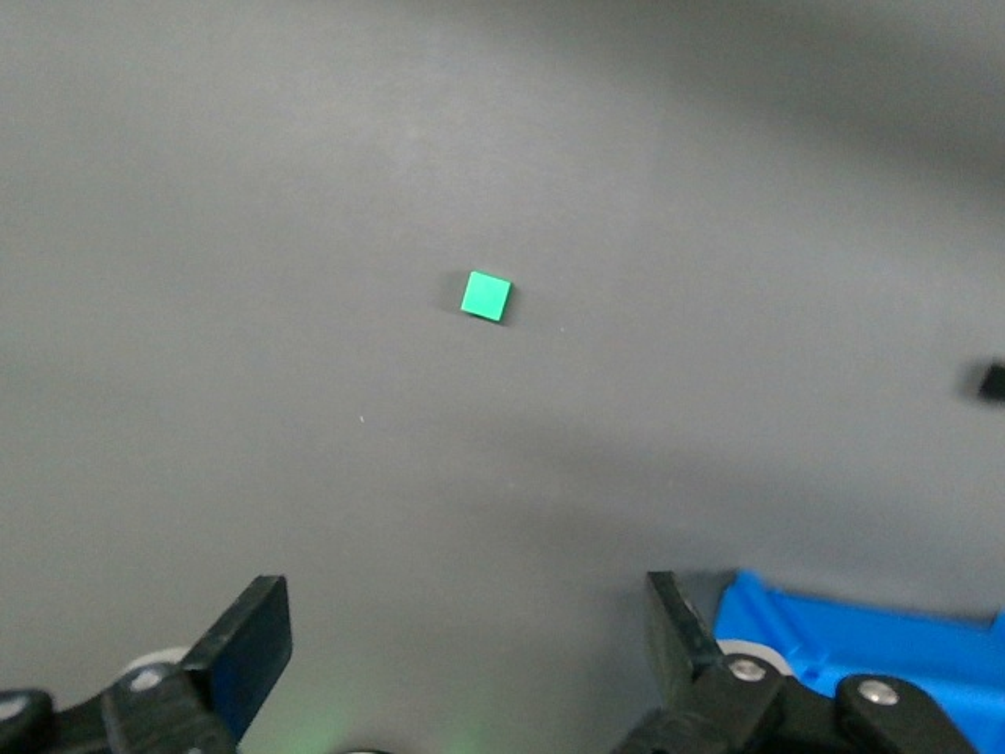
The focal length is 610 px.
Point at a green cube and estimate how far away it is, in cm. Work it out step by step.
Location: (486, 296)
Edges: (479, 318), (492, 276)
Span in pixels = √((492 - 479)² + (318 - 276)²) = 44 px
Physical span ≈ 3.8 cm
Distance = focal length · physical span / span in pixels = 610 · 3.8 / 44 = 52.7 cm
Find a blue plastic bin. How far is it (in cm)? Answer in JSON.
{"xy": [848, 635], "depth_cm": 54.8}
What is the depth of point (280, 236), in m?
0.56
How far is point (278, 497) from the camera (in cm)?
61.1
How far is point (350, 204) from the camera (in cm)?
55.0
